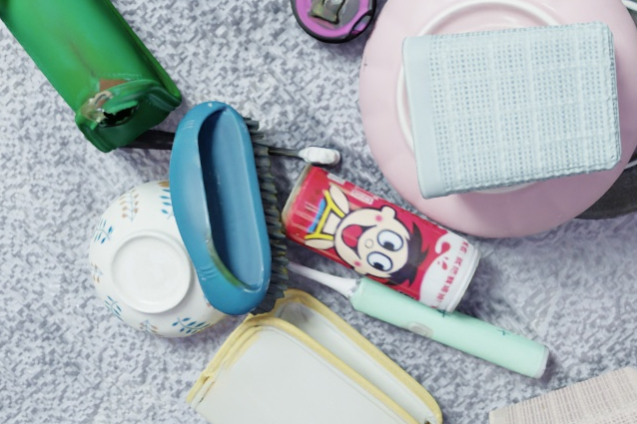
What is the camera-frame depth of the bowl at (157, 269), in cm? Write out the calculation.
Opposite edges: (126, 191), (190, 336)
Real span parallel to the image plane ≈ 11.0 cm
Span in the image = √((190 - 126)² + (336 - 191)²) = 158 px
Focal length ≈ 920 px
Depth = focal length · real span / span in the image = 920 · 11.0 / 158 = 64.1 cm
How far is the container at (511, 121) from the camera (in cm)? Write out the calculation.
Opposite edges: (407, 116), (618, 95)
Real span parallel to the image plane ≈ 12.1 cm
Span in the image = √((618 - 407)² + (116 - 95)²) = 212 px
Depth = focal length · real span / span in the image = 920 · 12.1 / 212 = 52.5 cm
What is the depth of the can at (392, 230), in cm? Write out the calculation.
Opposite edges: (288, 196), (469, 284)
Real span parallel to the image plane ≈ 13.8 cm
Span in the image = √((469 - 288)² + (284 - 196)²) = 201 px
Depth = focal length · real span / span in the image = 920 · 13.8 / 201 = 63.2 cm
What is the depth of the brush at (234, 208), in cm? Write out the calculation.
Opposite edges: (206, 101), (244, 313)
Real span parallel to the image plane ≈ 13.7 cm
Span in the image = √((244 - 206)² + (313 - 101)²) = 215 px
Depth = focal length · real span / span in the image = 920 · 13.7 / 215 = 58.6 cm
